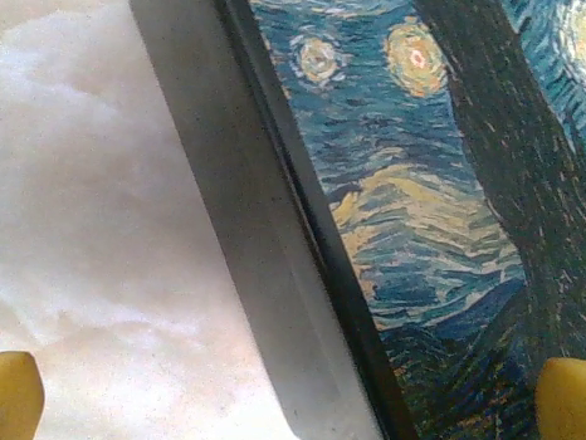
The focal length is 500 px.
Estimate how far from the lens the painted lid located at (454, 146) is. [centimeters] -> 10.2 cm
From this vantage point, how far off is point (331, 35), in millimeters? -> 96 mm
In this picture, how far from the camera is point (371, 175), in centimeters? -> 9.5 cm
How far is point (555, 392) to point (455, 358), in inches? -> 0.7 in
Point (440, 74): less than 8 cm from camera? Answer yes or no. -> no
